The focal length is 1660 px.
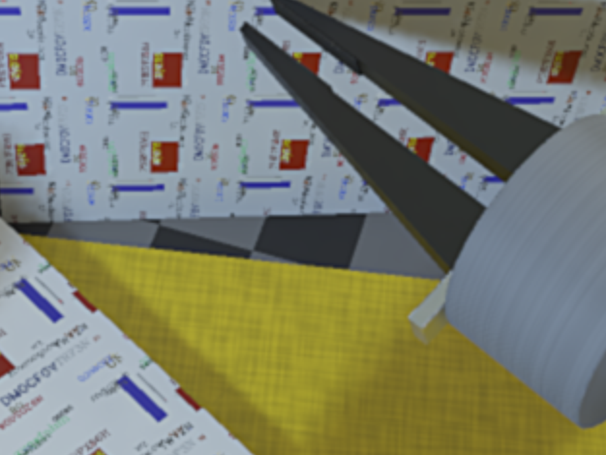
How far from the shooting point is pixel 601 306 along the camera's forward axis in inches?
18.19

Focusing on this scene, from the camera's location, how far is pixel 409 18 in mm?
609

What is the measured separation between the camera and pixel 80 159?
0.656 metres

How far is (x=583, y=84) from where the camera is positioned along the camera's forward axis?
64.8 cm

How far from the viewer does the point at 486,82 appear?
64.2 centimetres
